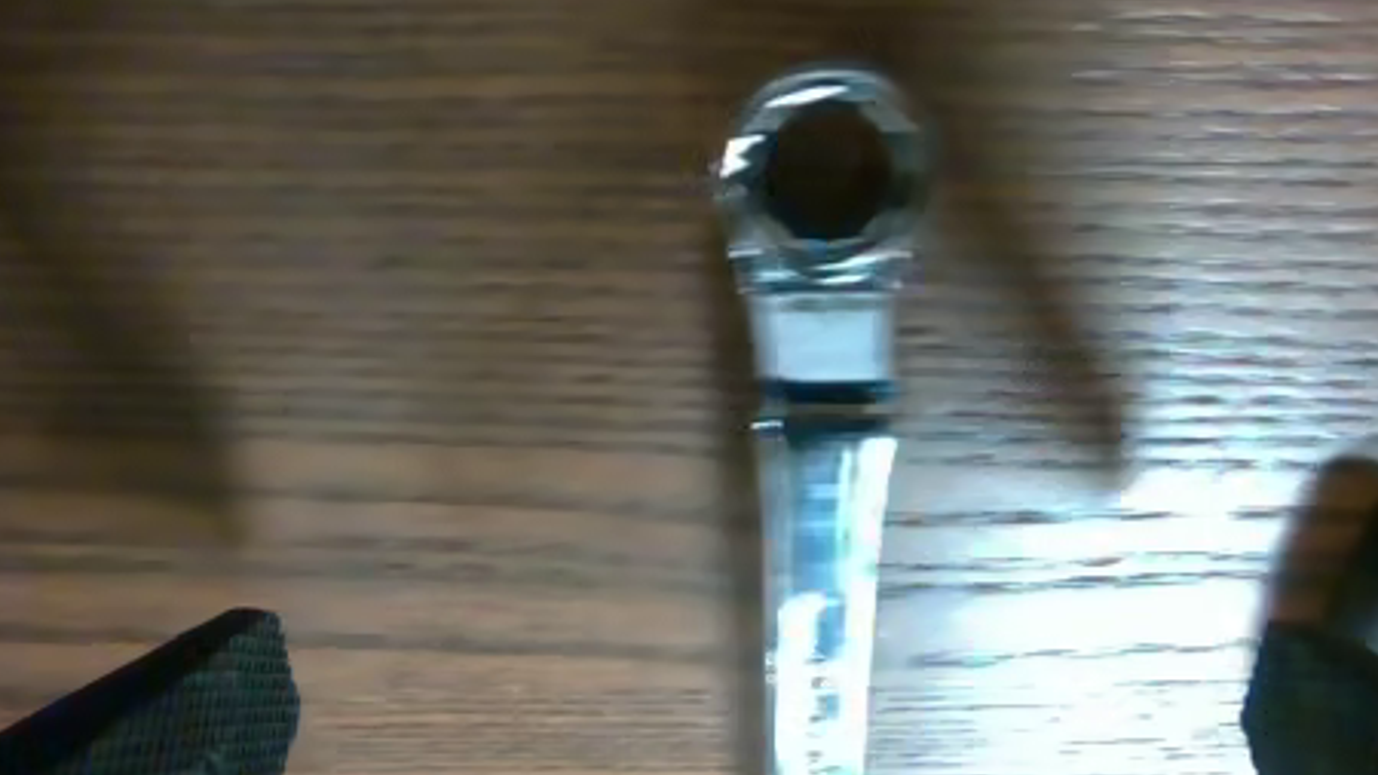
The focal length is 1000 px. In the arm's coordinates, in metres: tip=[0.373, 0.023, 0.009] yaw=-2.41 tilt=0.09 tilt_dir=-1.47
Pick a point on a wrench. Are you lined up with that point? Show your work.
Wrench: at (825, 332)
Spot straight below the gripper: (763, 616)
Offset right in the image ≈ 0.006 m
Offset up in the image ≈ 0.031 m
Image right, in the arm's axes = (cos(yaw), sin(yaw)) = (cos(-2.41), sin(-2.41)) = (-0.744, -0.668)
Image up, in the arm's axes = (-sin(yaw), cos(yaw)) = (0.668, -0.744)
Move = offset right * image right + offset up * image up = 0.006 * (-0.744, -0.668) + 0.031 * (0.668, -0.744) = (0.016, -0.027) m
Goal = tip + move = (0.373, 0.023) + (0.016, -0.027) = (0.389, -0.004) m
Length of the move = sqrt(0.016^2 + (-0.027)^2) = 0.031 m
Lined up (within 0.02 m)? 0.031 >= 0.02, so no
